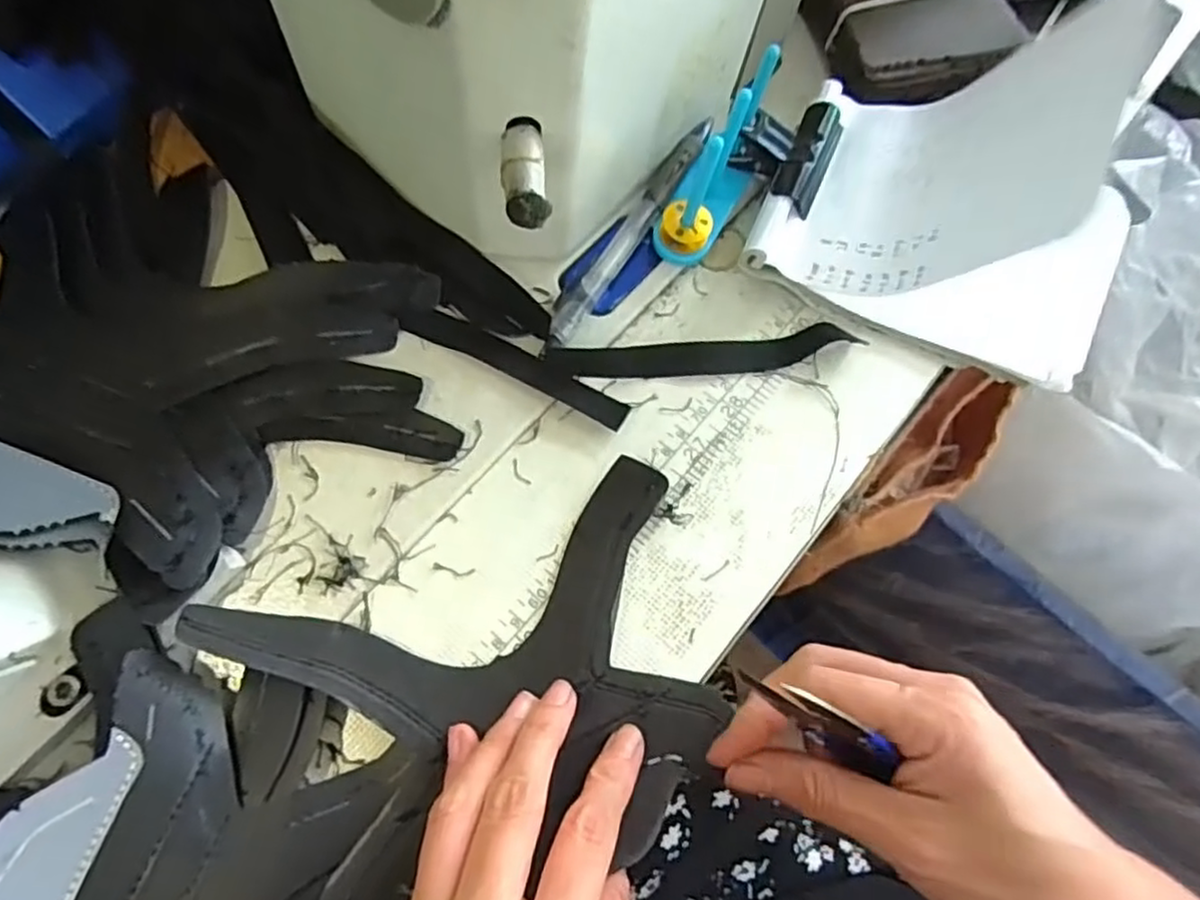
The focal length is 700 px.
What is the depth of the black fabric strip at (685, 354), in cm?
29.7
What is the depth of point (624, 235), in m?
0.30
